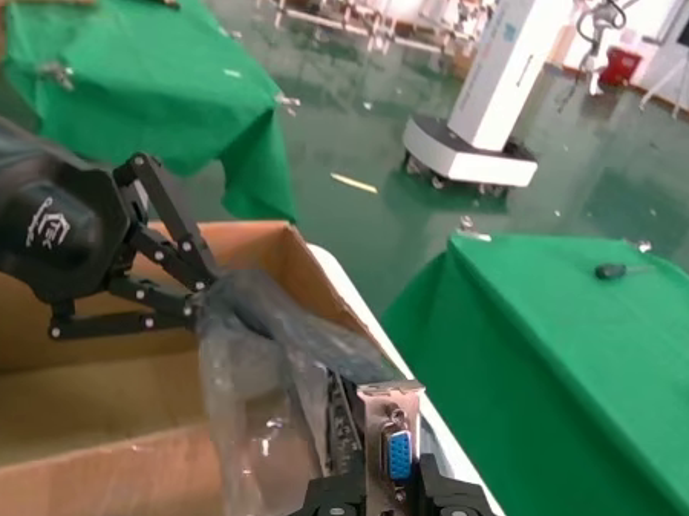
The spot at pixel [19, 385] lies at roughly 56 cm from the camera.
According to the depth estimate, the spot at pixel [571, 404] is 85 cm from the camera.
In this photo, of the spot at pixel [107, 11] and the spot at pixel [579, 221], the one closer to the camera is the spot at pixel [107, 11].
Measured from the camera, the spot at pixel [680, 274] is 131 cm away.
